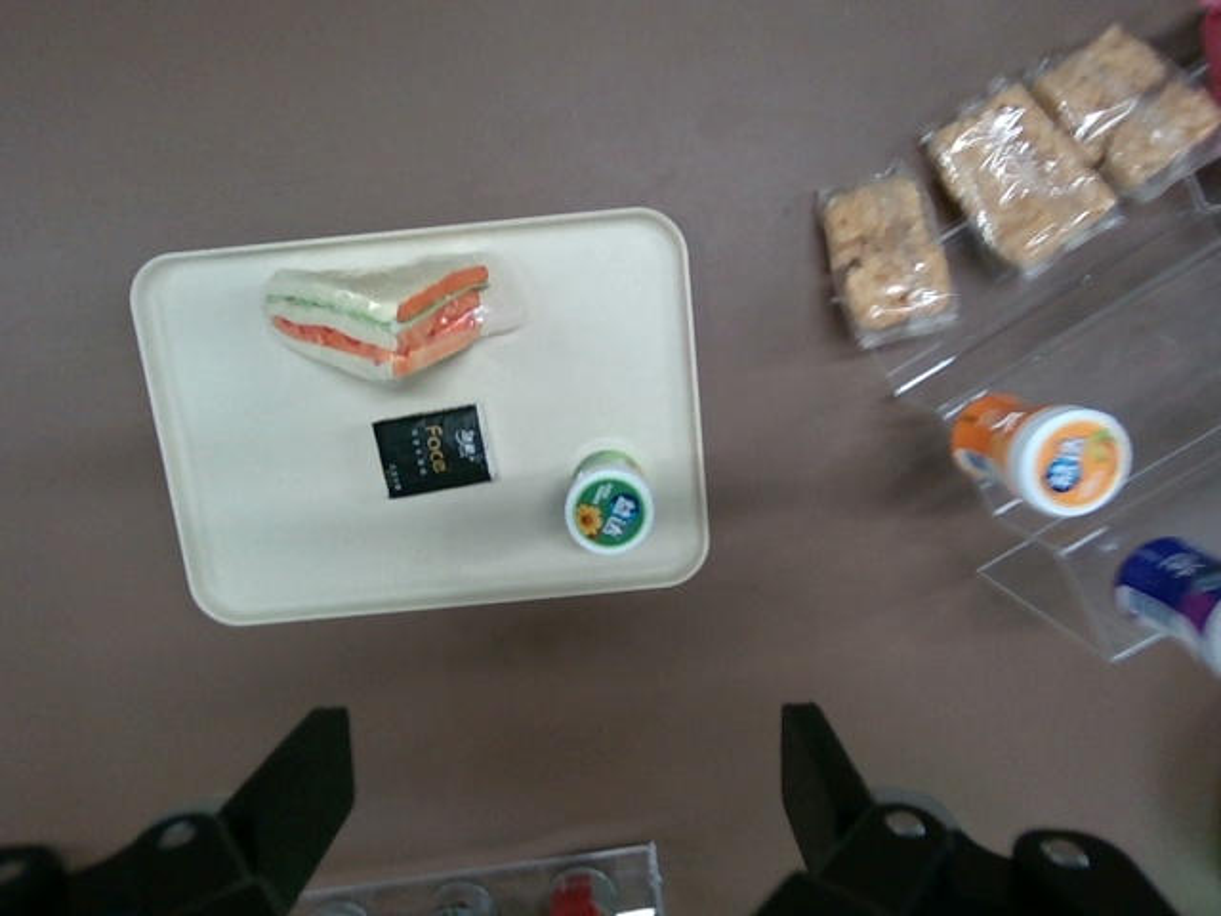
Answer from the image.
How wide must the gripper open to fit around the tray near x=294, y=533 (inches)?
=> It's about 10.5in across.
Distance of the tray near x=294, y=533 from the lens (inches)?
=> Somewhere near 21.0in.
